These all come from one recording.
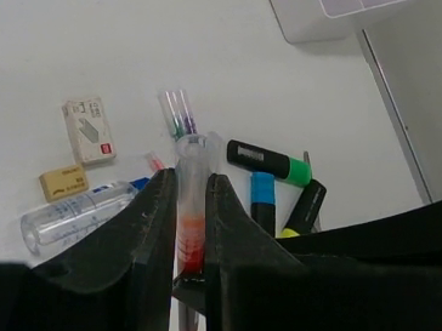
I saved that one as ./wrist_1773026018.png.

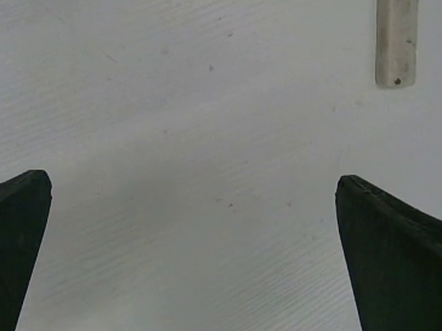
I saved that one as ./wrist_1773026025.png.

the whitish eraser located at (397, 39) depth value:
264 millimeters
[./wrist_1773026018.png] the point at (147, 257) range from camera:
83 millimeters
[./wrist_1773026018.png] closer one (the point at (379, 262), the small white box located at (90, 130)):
The point at (379, 262)
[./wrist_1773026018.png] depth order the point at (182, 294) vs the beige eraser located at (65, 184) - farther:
The beige eraser located at (65, 184)
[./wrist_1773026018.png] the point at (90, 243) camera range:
90 millimeters
